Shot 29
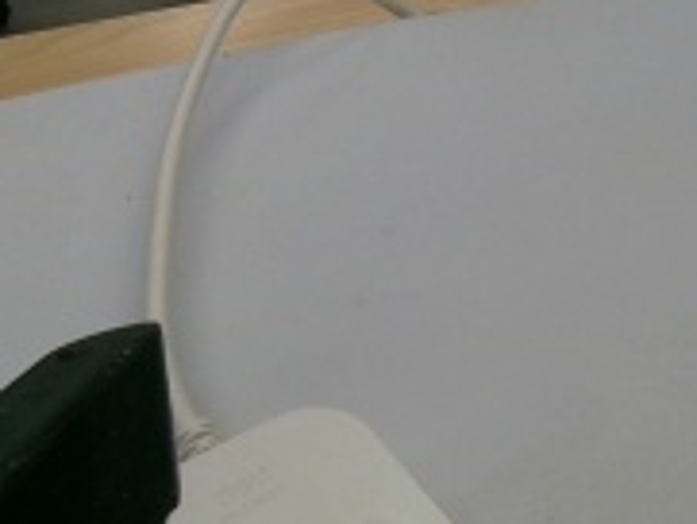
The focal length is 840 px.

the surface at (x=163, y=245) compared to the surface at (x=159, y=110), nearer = The surface at (x=163, y=245).
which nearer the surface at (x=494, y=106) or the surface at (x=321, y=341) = The surface at (x=321, y=341).
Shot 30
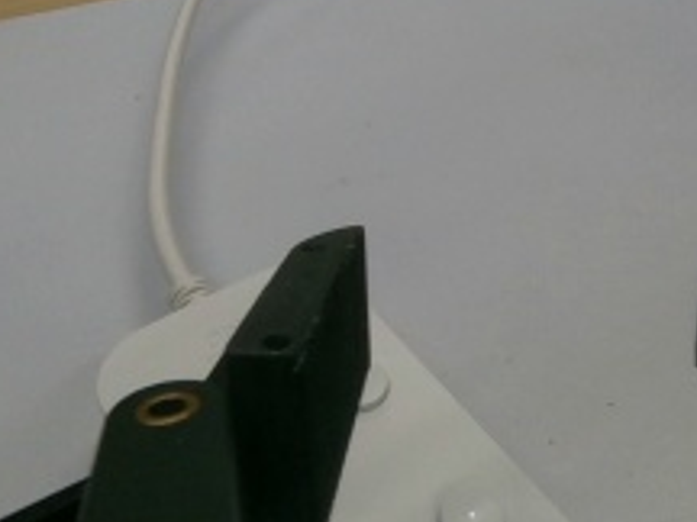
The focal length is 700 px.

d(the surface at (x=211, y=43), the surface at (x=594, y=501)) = 10 inches.
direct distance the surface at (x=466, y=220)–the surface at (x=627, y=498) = 4 inches.
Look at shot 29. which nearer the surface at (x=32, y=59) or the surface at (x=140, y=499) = The surface at (x=140, y=499).
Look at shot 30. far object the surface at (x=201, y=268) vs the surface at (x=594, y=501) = The surface at (x=201, y=268).
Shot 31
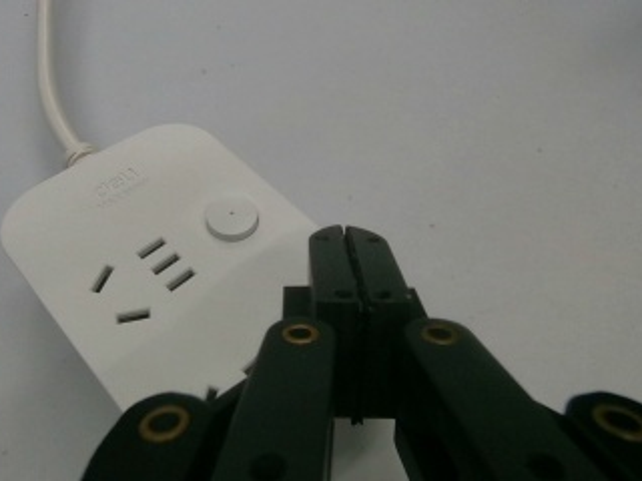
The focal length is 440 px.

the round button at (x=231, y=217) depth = 5 inches.
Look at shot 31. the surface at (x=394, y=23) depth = 10 inches.
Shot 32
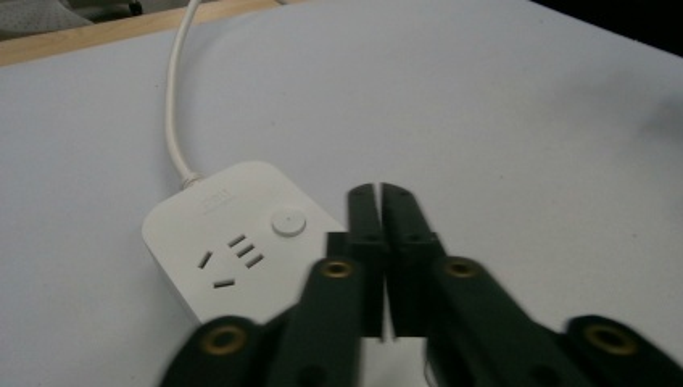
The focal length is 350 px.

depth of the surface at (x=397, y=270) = 3 inches.
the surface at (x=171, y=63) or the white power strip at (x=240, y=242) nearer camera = The white power strip at (x=240, y=242).
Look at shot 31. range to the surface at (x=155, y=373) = 4 inches.
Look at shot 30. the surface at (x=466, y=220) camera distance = 10 inches.
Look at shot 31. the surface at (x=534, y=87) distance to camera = 9 inches.
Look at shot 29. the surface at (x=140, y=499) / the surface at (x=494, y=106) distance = 12 inches.
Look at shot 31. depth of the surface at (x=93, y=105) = 7 inches.
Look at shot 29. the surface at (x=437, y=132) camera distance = 14 inches.
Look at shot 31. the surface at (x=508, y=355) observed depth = 6 inches.
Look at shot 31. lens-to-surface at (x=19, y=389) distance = 5 inches.
